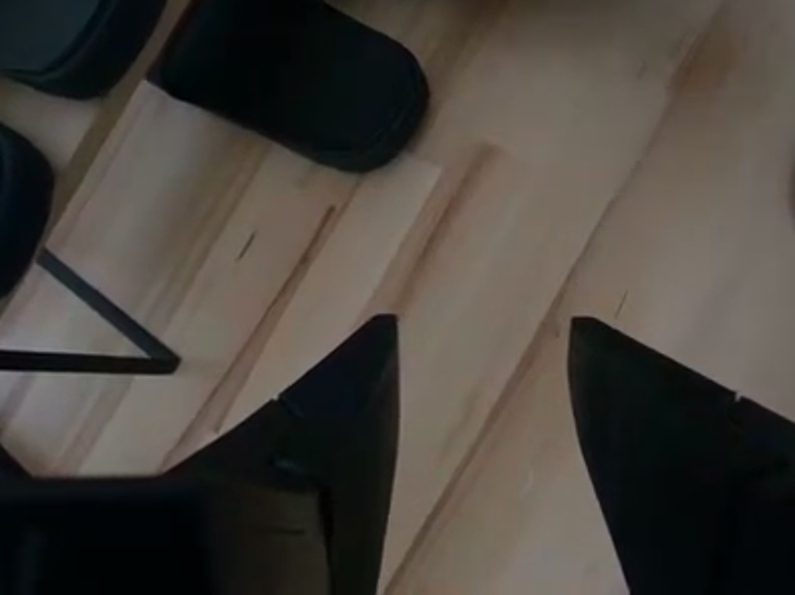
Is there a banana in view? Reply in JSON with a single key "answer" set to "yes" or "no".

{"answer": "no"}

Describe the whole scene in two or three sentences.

The camera looks down at a light wooden surface with visible grain and seams running diagonally. Two dark gripper jaws reach in from the bottom, and several dark, rounded objects sit toward the upper left. A thin black angled piece forming a V shape is at the left.

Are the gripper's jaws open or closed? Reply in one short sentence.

The gripper is open, with a clear gap between its two jaws.

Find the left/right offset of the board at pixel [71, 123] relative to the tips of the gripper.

Left: 0.156 m.

